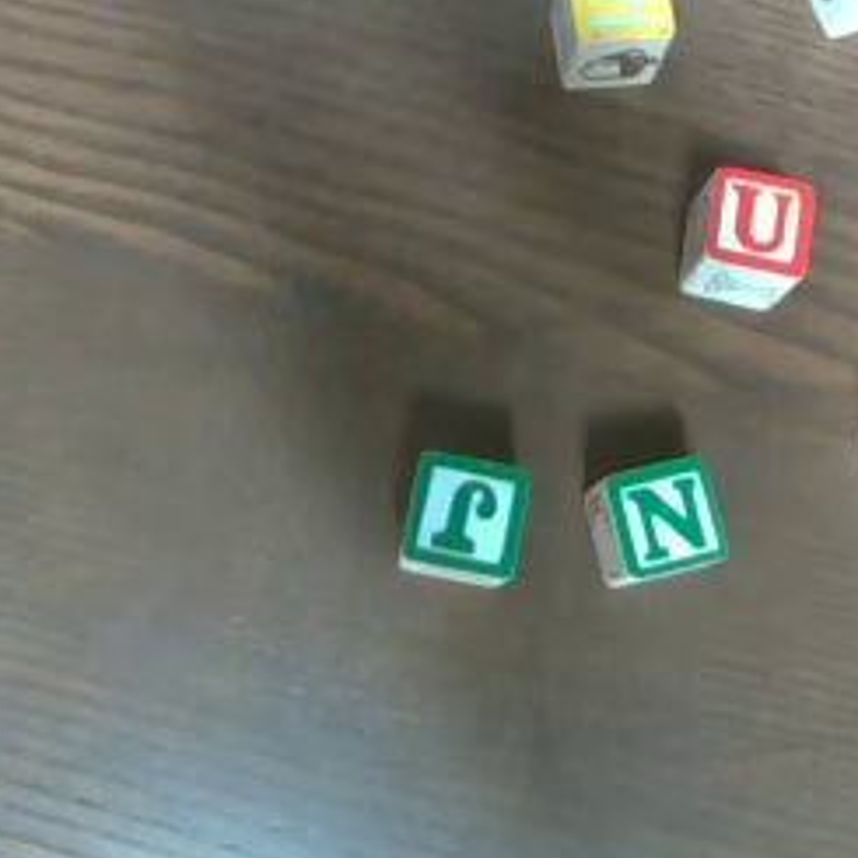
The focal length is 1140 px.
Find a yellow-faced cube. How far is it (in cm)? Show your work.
Position in the image: (611, 19)
Edge pixels: (553, 22), (675, 14)
Size in the image = √((675 - 553)² + (22 - 14)²) = 122 px
Physical size ≈ 3.7 cm
Depth = focal length · physical size / size in the image = 1140 · 3.7 / 122 = 34.6 cm
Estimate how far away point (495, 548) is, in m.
0.30
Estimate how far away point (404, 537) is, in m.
0.30
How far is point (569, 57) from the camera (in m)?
0.36
